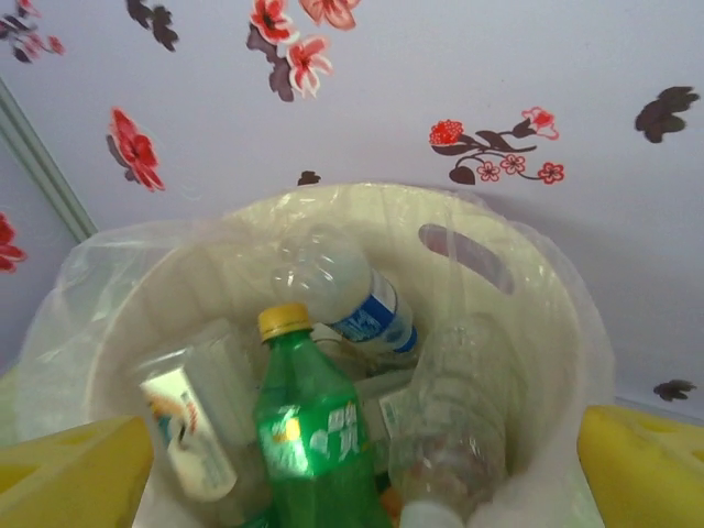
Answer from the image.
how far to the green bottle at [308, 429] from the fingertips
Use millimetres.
141
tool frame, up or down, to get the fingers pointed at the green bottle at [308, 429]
down
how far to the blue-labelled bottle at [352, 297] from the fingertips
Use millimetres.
192
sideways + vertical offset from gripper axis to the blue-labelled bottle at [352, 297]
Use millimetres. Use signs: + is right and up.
[-4, -67]
